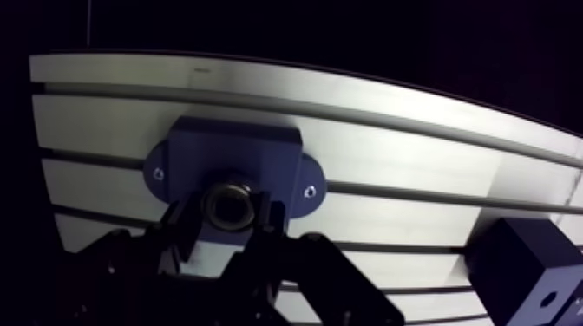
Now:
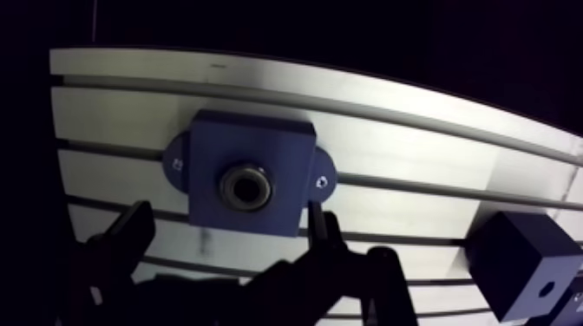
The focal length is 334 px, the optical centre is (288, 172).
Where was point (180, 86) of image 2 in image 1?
[161, 92]
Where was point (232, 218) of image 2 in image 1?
[217, 231]
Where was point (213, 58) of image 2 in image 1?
[194, 62]
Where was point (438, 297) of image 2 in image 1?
[436, 305]
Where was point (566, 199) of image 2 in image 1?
[570, 204]
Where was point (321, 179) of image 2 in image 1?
[309, 189]
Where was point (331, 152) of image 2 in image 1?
[320, 159]
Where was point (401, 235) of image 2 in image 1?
[397, 244]
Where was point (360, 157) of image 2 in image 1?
[353, 164]
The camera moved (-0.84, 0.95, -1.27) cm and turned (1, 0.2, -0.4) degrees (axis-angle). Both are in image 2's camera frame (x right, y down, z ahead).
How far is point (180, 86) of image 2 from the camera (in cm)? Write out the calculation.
Match in image 1: (161, 92)
Lens distortion: too large to triangulate
Depth ≈ 20.7 cm
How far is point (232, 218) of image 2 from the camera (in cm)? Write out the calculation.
Match in image 1: (217, 231)
Lens distortion: small
With the camera's turn undone = (217, 231) rotated by (-1, -0.2, 0.4) degrees = (215, 237)
Parallax in y = 237 − 218 = 19 px
Pixels from centre = 237 − 172 = 65 px
Depth = (focal length × move down − pixels from centre × move ahead) / parallax = (334 × 0.95 − 65 × (-1.27)) / 19 = (317.3 − (-82.55)) / 19 = 399.85 / 19 = 21.0 cm
